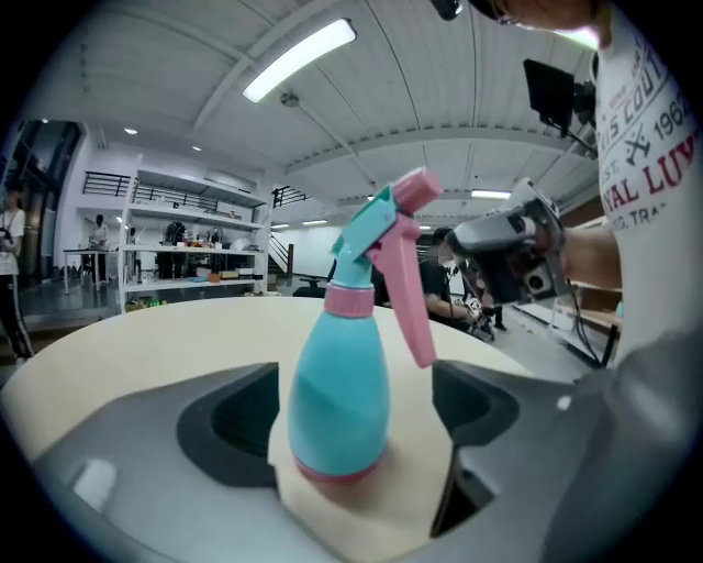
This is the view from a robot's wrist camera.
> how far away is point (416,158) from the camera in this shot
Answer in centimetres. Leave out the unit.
242.2
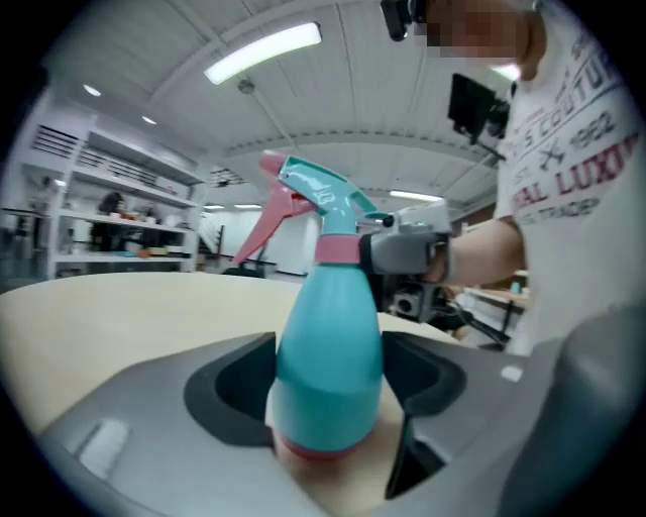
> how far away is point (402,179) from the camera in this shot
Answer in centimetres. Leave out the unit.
312.1
